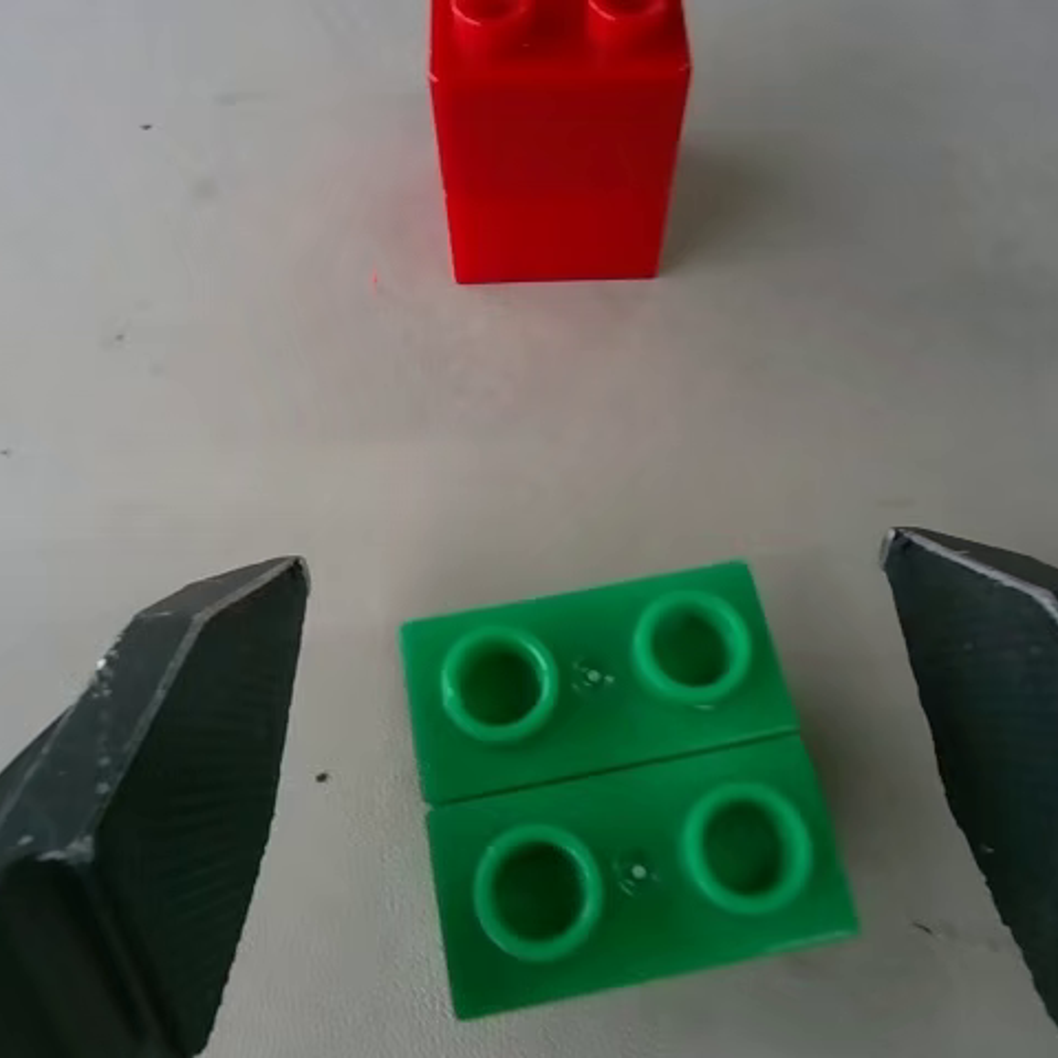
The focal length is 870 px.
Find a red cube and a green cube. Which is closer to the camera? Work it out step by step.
Red cube: at (560, 137), depth ≈ 10.8 cm
Green cube: at (627, 781), depth ≈ 8.5 cm
Compare the depths: 8.5 < 10.8
Answer: green cube
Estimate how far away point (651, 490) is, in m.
0.115
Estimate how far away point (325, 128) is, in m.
0.144
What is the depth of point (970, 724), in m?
0.082
